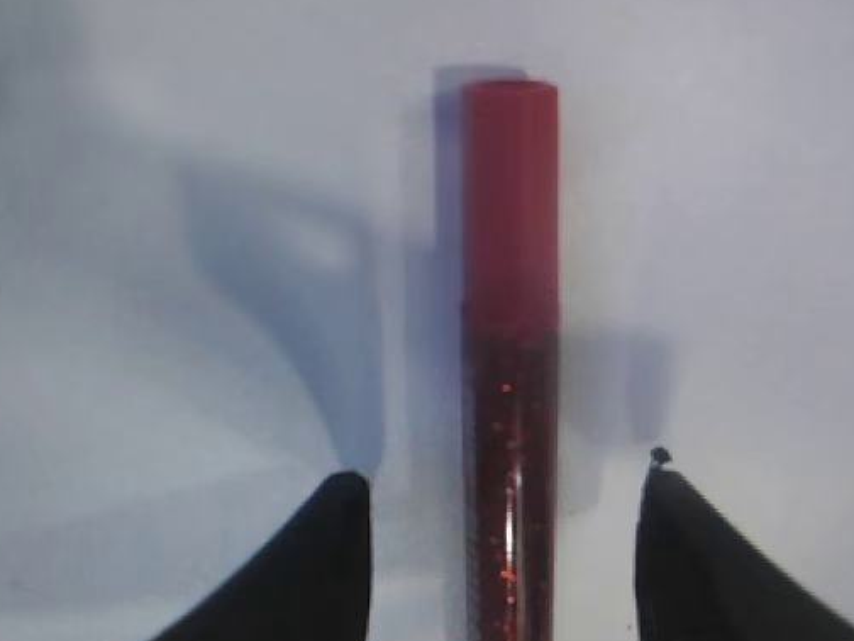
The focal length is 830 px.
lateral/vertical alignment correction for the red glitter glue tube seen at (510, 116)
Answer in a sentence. That's 0.0 centimetres to the right and 5.9 centimetres up.
